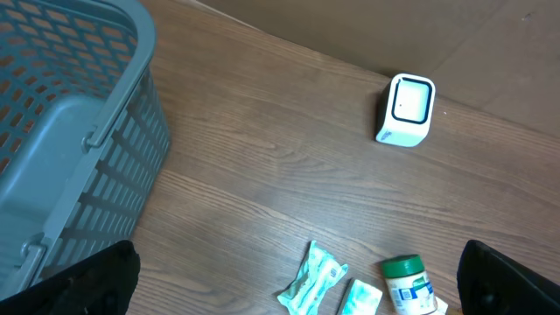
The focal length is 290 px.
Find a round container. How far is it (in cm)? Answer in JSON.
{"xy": [411, 290], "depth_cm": 44.5}
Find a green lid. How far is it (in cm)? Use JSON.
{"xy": [399, 267], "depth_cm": 46.1}
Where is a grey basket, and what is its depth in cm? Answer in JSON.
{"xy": [65, 118], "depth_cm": 52.8}
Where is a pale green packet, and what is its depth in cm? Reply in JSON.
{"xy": [321, 272], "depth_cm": 47.7}
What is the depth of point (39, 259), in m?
0.22
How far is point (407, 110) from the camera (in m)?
0.55
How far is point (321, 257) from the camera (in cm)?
48.8
